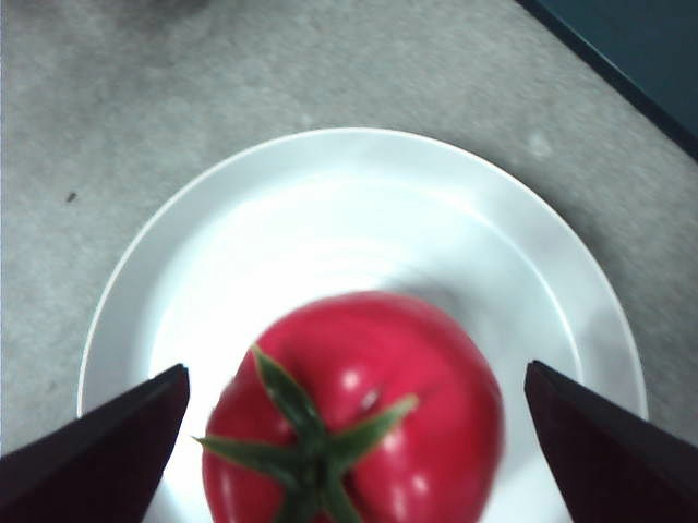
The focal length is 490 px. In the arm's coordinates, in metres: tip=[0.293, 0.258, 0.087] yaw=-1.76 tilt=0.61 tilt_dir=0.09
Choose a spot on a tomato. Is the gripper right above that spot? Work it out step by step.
Tomato: at (364, 362)
Spot straight below the gripper: (361, 378)
Gap right in the image ≈ 0.001 m
Gap up in the image ≈ 0.003 m
Image right, in the arm's axes = (cos(yaw), sin(yaw)) = (cos(-1.76), sin(-1.76)) = (-0.188, -0.982)
Image up, in the arm's axes = (-sin(yaw), cos(yaw)) = (0.982, -0.188)
Move = gap right · image right + gap up · image up = 0.001 · (-0.188, -0.982) + 0.003 · (0.982, -0.188) = (0.003, -0.002) m
New position = tip + move = (0.293, 0.258) + (0.003, -0.002) = (0.296, 0.256) m
Distance to move = √(0.003² + (-0.002)²) = 0.004 m
Lined up (within 0.02 m)? 0.004 < 0.02, so yes
